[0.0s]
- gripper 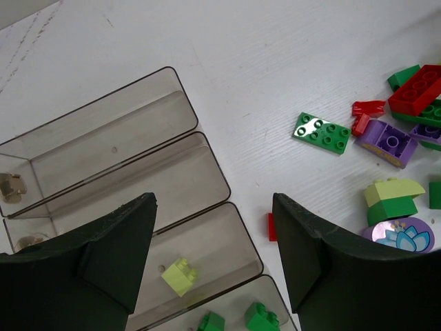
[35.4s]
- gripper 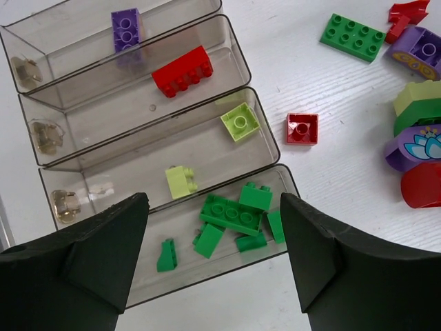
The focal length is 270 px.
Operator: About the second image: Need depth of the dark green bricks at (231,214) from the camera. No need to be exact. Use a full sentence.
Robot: The dark green bricks at (231,214) appears at a camera distance of 29 cm.
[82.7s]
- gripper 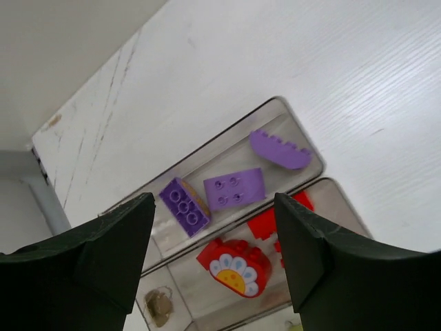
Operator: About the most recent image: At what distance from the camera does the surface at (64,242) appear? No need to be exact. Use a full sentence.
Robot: The camera is separated from the surface at (64,242) by 8 cm.
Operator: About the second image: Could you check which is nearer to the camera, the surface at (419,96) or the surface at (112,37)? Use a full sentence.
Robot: Between the surface at (419,96) and the surface at (112,37), the one that comes first in depth is the surface at (419,96).
